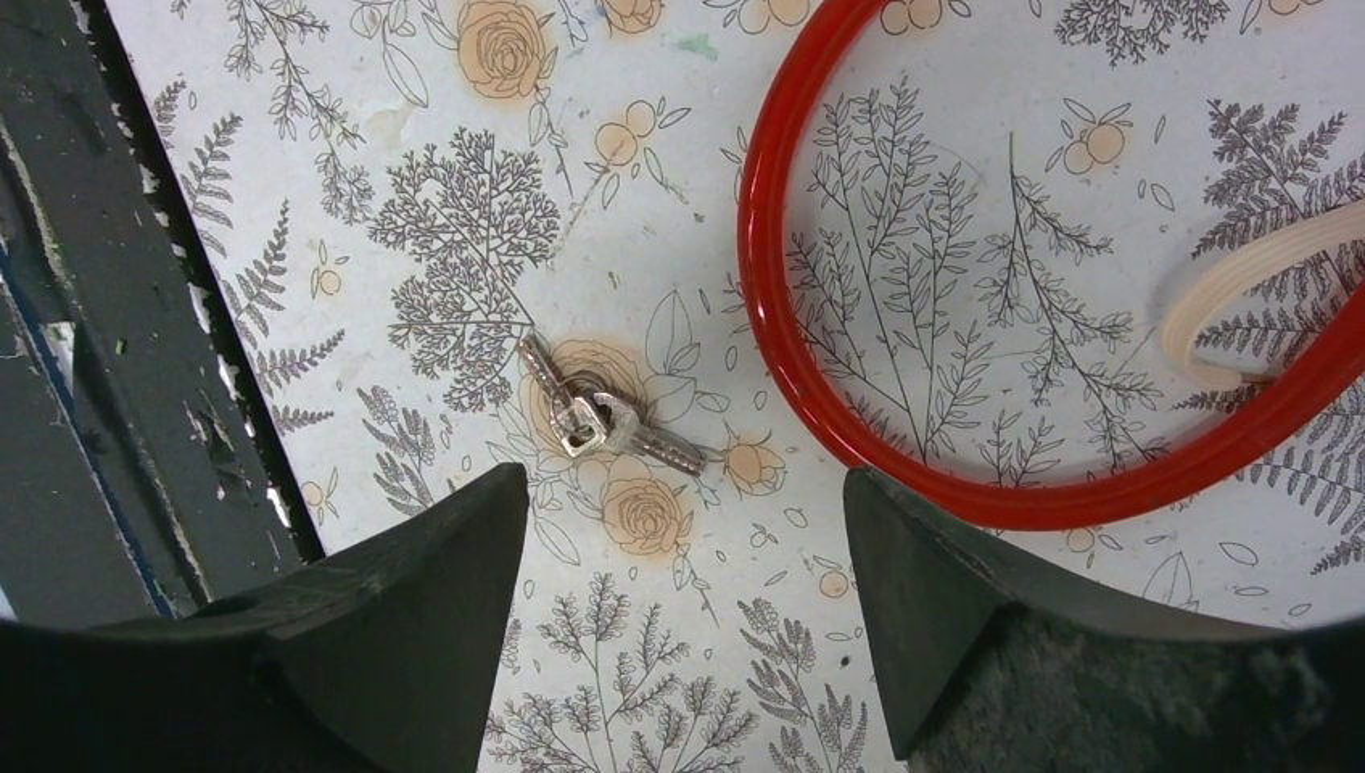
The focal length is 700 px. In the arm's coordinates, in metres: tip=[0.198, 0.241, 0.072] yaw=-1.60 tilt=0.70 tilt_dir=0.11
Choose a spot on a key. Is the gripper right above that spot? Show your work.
Key: pixel (633, 438)
Going straight down, the gripper lands at: (712, 413)
Error right in the image ≈ -0.024 m
Error up in the image ≈ -0.008 m
Image right, in the arm's axes = (cos(yaw), sin(yaw)) = (cos(-1.60), sin(-1.60)) = (-0.029, -1.000)
Image up, in the arm's axes = (-sin(yaw), cos(yaw)) = (1.000, -0.029)
Move = error right × image right + error up × image up = -0.024 × (-0.029, -1.000) + (-0.008) × (1.000, -0.029) = (-0.007, 0.024) m
Goal = tip + move = (0.198, 0.241) + (-0.007, 0.024) = (0.191, 0.265) m
Distance to move = √((-0.007)² + 0.024²) = 0.025 m
Lined up (within 0.02 m)? 0.025 ≥ 0.02, so no
